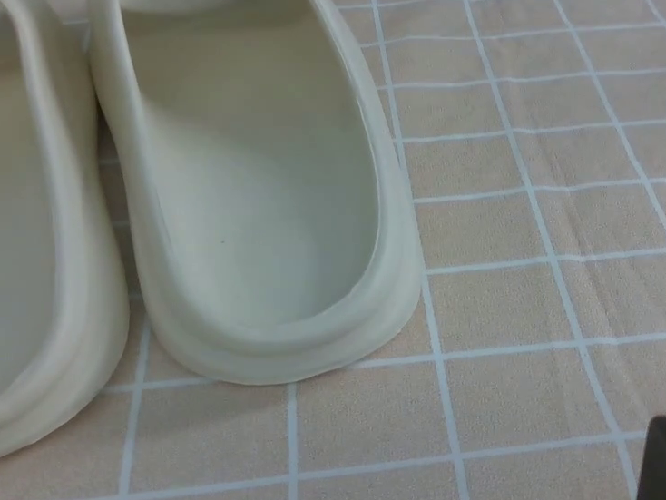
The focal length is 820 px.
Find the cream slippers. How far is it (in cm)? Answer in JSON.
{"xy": [244, 166], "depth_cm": 31.2}
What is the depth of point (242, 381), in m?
0.253
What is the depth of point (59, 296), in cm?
23.9
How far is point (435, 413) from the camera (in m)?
0.252
